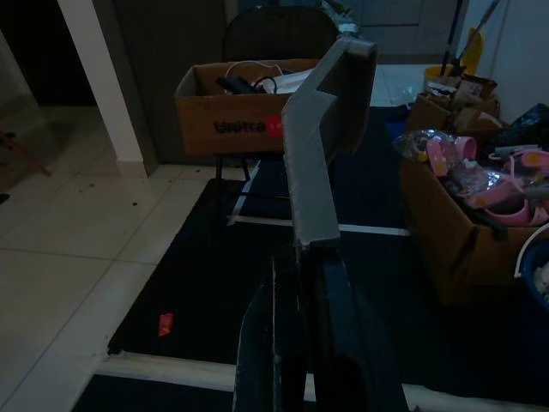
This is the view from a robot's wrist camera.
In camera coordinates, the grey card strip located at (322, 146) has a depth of 105 mm.
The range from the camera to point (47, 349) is 983 mm.
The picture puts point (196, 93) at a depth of 1137 mm.
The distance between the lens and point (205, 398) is 816 mm.
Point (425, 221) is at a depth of 1029 mm.
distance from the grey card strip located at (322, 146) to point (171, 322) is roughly 1020 mm
